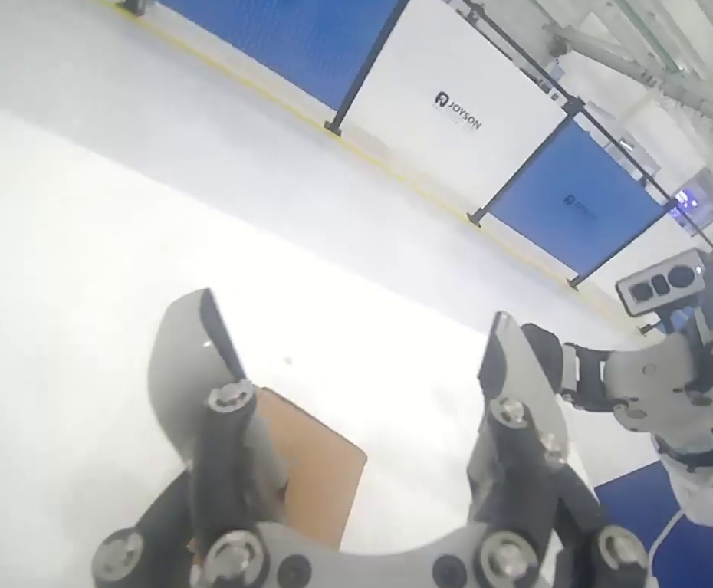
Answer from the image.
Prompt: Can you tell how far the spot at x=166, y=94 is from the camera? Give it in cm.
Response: 196.9

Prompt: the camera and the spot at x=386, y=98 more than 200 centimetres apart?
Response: yes

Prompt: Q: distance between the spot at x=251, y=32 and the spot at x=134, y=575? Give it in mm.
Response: 3085

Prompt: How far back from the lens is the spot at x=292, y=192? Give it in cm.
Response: 198.3

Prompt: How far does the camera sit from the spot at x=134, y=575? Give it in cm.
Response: 6.6

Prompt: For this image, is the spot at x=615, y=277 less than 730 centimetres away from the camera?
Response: yes

